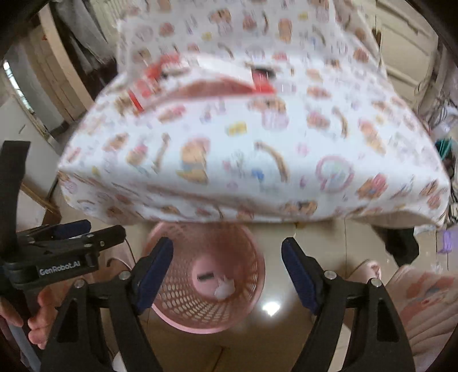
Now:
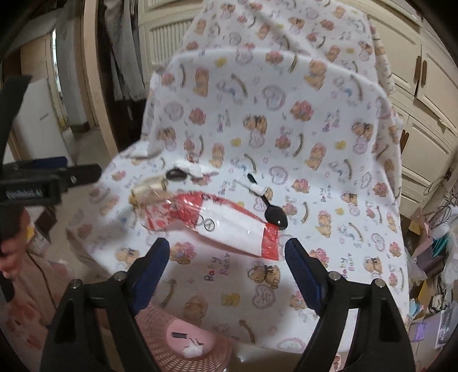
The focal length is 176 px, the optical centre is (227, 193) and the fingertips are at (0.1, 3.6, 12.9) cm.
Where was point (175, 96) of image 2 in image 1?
[142, 21]
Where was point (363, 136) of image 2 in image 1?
[321, 6]
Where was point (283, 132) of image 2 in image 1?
[246, 15]
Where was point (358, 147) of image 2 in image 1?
[321, 16]
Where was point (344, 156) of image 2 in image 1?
[310, 25]
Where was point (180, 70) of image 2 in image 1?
[142, 1]
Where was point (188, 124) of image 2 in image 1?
[160, 39]
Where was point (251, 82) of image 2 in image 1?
out of view
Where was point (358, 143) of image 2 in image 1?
[319, 12]
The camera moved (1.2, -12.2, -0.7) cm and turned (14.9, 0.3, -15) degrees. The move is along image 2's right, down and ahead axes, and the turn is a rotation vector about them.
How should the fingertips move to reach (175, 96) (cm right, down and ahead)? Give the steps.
Same point in image 1: (142, 21)
Lens distortion: too large to triangulate
Depth by eye: about 24.9 cm
Right of the camera: about -8.7 cm
Down from the camera: about -15.9 cm
From the fingertips = (right, down, depth) - fingertips = (-8.7, -15.9, 24.9) - (0.1, 3.6, 12.9) = (-8.8, -19.5, 12.0) cm
Would closing now pinch that exact spot? no
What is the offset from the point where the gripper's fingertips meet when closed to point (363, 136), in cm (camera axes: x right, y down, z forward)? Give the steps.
Same point in image 1: (321, 6)
Lens distortion: too large to triangulate
Depth by eye: about 19.1 cm
Right of the camera: about 19.9 cm
Down from the camera: about -8.3 cm
From the fingertips = (right, down, depth) - fingertips = (19.9, -8.3, 19.1) - (0.1, 3.6, 12.9) = (19.8, -11.9, 6.2) cm
Would closing now pinch that exact spot? no
